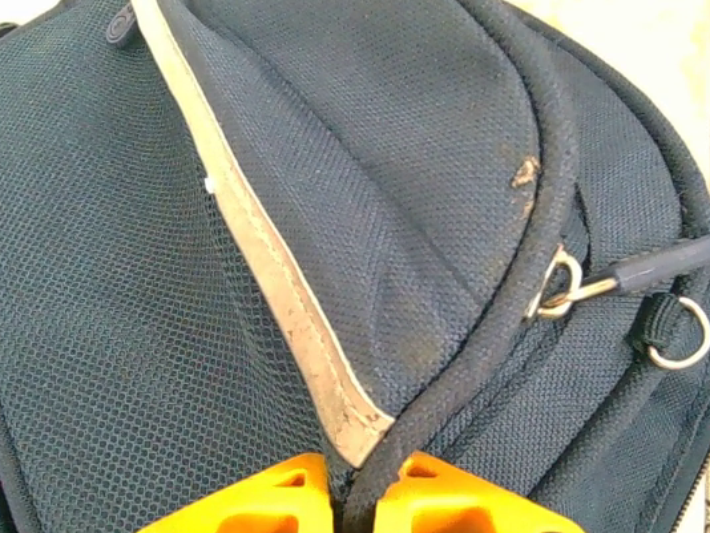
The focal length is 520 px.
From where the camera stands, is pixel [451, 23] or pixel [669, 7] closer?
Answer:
The closer one is pixel [451, 23].
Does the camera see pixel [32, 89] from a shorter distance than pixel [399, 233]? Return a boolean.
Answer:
False
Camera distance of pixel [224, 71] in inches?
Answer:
Maybe 4.3 inches.
